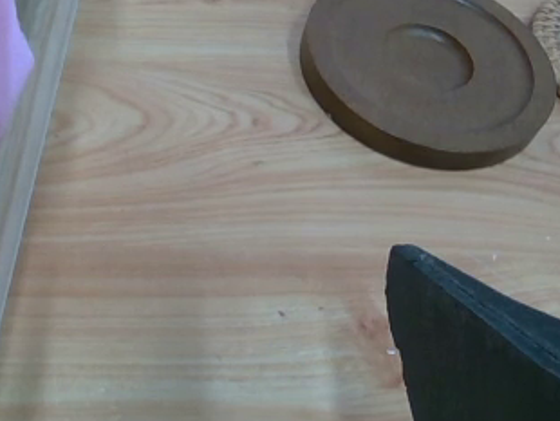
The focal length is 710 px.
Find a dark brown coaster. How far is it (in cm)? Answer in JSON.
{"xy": [427, 69], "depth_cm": 30.4}
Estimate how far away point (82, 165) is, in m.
0.268
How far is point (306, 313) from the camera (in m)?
0.240
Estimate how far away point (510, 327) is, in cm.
9.6
